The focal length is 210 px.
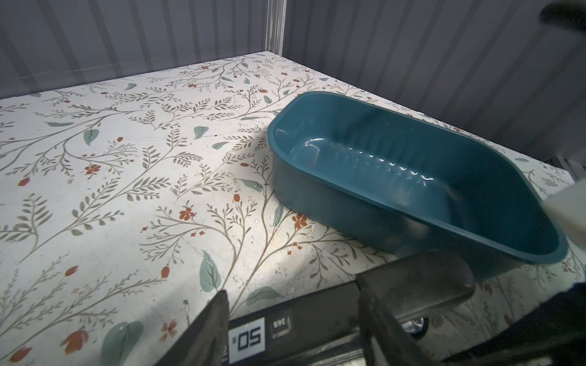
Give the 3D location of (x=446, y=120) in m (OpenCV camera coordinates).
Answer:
(0.366, -0.139, 0.491)

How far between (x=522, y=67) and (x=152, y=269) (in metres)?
0.639

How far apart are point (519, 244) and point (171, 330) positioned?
0.939 feet

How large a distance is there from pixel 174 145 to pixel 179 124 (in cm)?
4.5

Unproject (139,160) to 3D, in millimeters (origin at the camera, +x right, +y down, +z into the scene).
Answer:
(-170, -23, 226)

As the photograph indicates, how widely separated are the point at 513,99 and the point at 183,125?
0.610 m

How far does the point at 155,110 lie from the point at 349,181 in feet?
0.946

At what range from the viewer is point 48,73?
1.029 feet

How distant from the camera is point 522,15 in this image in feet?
1.173

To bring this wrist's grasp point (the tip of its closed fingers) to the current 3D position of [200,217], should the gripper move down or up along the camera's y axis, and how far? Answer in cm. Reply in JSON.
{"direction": "up", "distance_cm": 2.1}

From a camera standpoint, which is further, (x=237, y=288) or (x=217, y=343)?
(x=237, y=288)

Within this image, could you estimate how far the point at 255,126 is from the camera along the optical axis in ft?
1.024

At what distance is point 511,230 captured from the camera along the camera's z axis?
7.68 inches

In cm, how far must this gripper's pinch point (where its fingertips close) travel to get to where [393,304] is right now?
5.2

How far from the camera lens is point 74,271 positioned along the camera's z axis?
14.5 cm

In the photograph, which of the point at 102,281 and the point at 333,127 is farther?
the point at 333,127

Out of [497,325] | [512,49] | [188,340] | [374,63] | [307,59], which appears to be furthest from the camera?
[307,59]

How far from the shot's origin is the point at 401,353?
0.199 ft

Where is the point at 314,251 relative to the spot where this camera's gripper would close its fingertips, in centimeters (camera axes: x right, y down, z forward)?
(2.0, 0.7, 9.1)

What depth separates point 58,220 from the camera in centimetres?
16.7

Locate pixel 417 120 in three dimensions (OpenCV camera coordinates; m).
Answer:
(0.150, -0.070, 0.247)

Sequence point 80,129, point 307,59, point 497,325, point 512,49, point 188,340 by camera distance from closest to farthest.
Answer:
1. point 188,340
2. point 497,325
3. point 80,129
4. point 512,49
5. point 307,59

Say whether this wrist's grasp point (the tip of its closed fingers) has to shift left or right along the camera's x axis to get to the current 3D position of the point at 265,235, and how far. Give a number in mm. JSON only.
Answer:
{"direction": "left", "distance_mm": 24}

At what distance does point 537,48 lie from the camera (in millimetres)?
364

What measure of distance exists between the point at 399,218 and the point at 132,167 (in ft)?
0.852

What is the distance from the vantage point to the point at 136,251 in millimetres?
161

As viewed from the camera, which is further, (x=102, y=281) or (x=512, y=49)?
(x=512, y=49)
